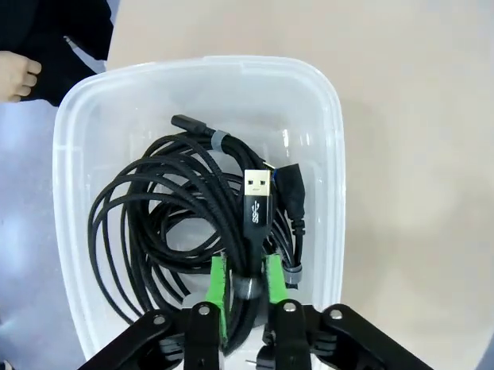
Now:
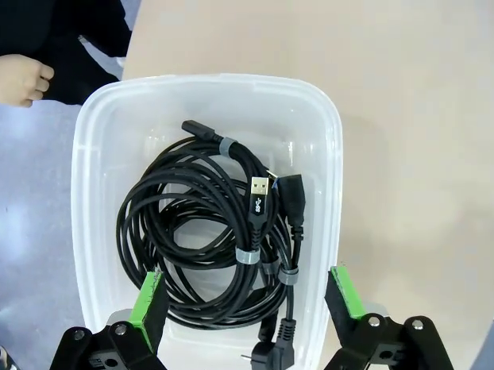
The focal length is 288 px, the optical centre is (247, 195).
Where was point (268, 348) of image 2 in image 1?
[272, 351]
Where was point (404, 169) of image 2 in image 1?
[406, 154]
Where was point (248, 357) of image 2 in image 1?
[253, 362]
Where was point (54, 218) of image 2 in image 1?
[50, 228]
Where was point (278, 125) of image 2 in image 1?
[271, 113]
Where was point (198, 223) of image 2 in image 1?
[192, 222]
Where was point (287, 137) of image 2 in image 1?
[282, 125]
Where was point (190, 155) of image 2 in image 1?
[179, 151]
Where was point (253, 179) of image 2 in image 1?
[247, 171]
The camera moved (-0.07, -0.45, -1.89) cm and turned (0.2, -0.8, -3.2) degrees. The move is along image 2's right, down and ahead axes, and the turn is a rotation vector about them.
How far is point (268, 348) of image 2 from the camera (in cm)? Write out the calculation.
Same point in image 1: (272, 351)
Lens distortion: too large to triangulate
Estimated depth ~ 24.9 cm
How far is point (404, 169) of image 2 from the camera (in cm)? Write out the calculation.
Same point in image 1: (406, 154)
Lens distortion: too large to triangulate
Estimated depth ~ 30.0 cm
